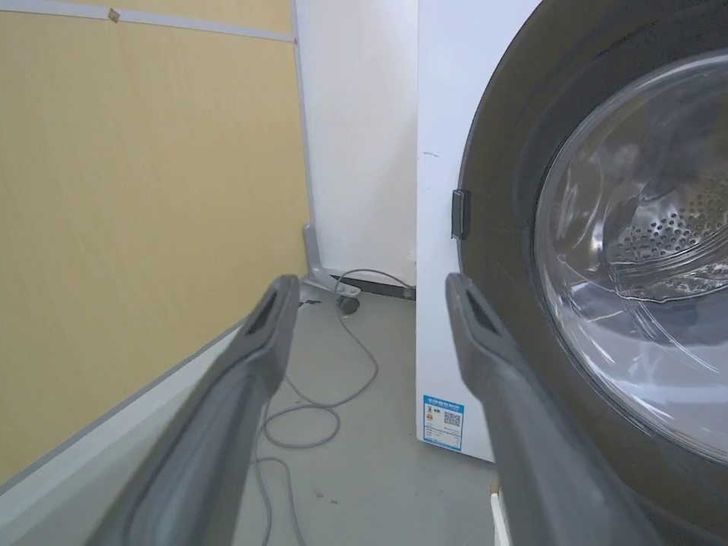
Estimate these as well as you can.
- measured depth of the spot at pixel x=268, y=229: 105.9 cm.
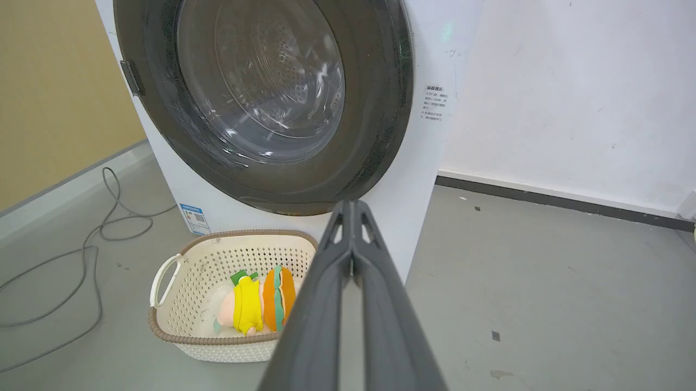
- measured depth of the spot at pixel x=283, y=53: 43.3 cm.
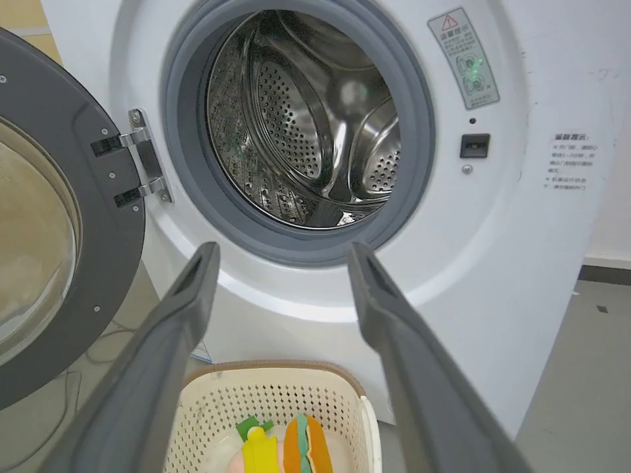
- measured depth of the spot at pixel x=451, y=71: 28.0 cm.
